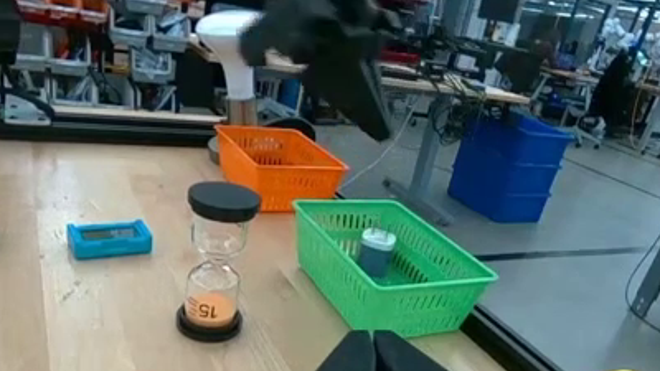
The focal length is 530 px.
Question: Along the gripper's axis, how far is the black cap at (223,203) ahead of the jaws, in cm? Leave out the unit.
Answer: 22.9

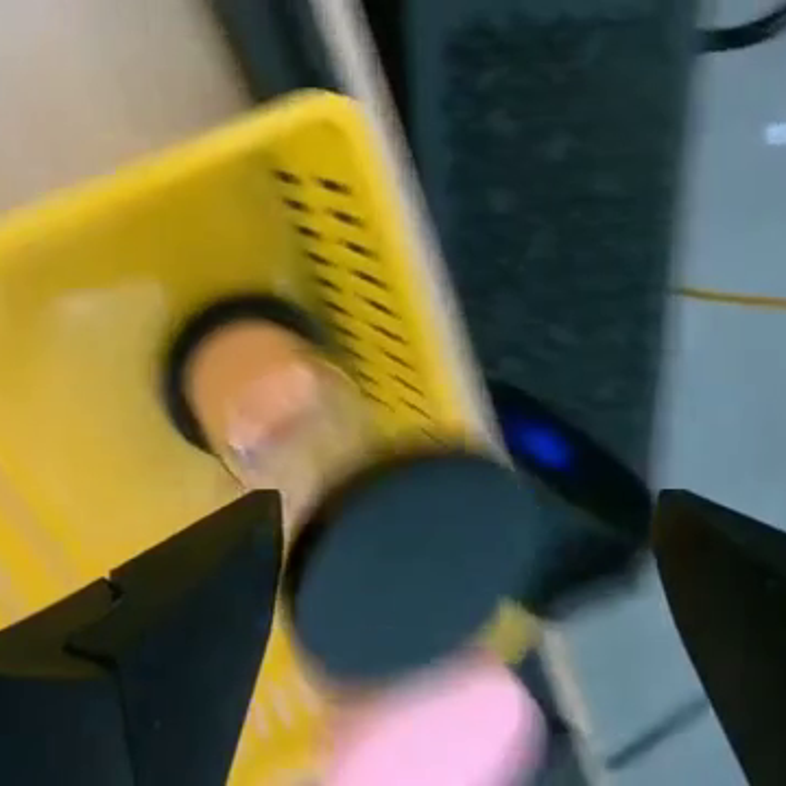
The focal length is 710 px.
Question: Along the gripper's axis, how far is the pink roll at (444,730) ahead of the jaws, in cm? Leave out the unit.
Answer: 1.2

